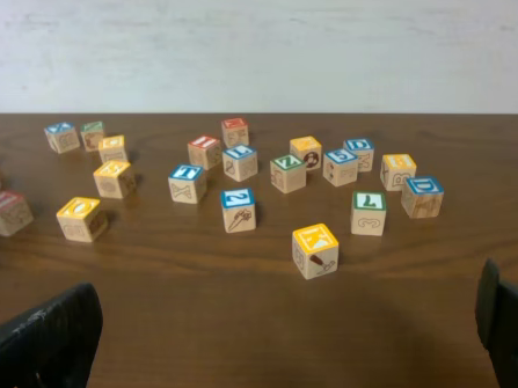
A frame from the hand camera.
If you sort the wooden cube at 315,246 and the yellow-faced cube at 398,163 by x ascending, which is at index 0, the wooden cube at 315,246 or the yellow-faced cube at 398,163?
the wooden cube
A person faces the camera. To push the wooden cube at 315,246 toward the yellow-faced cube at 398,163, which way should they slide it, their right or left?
left
